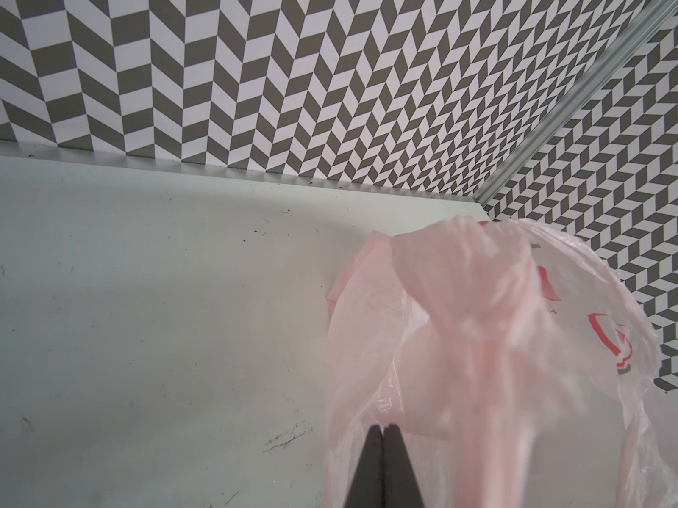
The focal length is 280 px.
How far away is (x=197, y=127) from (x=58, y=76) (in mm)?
99

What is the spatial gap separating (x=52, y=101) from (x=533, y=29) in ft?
1.820

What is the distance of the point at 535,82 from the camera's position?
0.477 metres

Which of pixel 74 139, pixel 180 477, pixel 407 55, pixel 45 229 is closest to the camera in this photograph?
pixel 180 477

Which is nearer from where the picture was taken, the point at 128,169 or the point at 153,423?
the point at 153,423

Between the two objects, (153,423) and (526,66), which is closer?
(153,423)

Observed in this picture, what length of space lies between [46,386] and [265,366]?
0.442ft

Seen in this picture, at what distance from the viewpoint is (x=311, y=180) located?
0.450 metres

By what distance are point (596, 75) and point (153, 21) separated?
0.684m

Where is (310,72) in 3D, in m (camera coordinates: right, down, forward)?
(-0.028, -0.186, 0.332)

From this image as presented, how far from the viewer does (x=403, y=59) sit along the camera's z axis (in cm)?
36.1

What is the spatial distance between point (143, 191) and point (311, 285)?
0.614 ft

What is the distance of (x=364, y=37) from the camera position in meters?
0.326

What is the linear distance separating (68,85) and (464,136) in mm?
521

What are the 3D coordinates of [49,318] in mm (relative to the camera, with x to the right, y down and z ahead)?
(-200, 43, 222)

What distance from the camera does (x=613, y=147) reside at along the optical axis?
1.640ft

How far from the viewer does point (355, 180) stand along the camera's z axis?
496 mm

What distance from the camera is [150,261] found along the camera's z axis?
0.272 metres

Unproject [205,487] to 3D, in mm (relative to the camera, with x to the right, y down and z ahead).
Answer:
(-91, 150, 196)

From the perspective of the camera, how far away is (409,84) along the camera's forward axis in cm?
39.1

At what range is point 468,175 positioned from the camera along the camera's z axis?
0.626 m

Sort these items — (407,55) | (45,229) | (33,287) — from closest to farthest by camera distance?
1. (33,287)
2. (45,229)
3. (407,55)
